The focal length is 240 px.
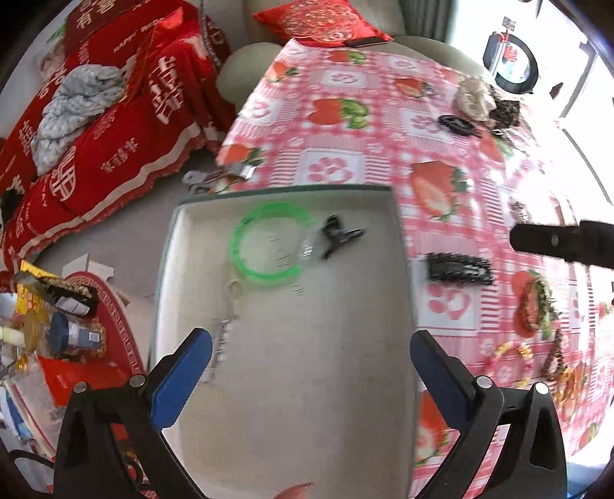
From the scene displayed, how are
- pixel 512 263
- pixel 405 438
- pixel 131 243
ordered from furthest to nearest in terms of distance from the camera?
pixel 131 243 → pixel 512 263 → pixel 405 438

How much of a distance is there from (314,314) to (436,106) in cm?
37.7

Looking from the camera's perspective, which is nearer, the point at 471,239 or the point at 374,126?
the point at 471,239

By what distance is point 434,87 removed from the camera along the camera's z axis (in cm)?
31.1

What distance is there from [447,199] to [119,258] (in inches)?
49.12

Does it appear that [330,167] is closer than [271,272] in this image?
No

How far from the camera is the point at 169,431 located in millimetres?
146

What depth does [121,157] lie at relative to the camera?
2.226ft

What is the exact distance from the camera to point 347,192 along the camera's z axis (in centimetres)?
20.3

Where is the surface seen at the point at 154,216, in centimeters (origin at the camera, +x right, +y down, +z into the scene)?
(-72.4, -21.5, 91.8)

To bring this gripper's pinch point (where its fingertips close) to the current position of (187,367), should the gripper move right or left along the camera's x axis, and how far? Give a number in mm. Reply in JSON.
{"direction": "left", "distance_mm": 50}

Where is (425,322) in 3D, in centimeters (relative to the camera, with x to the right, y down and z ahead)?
(10.1, 5.2, 18.5)

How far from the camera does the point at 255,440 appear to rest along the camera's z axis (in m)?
0.16

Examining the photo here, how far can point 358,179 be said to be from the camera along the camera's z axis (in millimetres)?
241

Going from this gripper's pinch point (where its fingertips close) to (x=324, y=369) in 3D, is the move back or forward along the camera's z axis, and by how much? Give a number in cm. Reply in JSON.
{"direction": "forward", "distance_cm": 4.4}

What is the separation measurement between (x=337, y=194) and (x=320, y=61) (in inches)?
15.10

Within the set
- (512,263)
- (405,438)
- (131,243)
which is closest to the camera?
(405,438)

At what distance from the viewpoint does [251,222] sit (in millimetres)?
220

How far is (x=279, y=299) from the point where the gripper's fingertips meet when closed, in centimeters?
7.1

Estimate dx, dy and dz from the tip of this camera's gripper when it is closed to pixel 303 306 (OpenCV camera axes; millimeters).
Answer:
(-5, 2, 63)

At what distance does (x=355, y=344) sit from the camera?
0.18 metres

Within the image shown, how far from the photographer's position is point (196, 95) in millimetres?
601

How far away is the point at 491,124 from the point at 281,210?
390 mm

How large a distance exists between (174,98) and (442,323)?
941mm

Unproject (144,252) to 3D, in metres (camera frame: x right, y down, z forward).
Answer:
(-0.731, -0.043, 0.866)

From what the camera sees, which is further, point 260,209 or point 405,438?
point 260,209

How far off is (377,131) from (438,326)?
24.3 cm
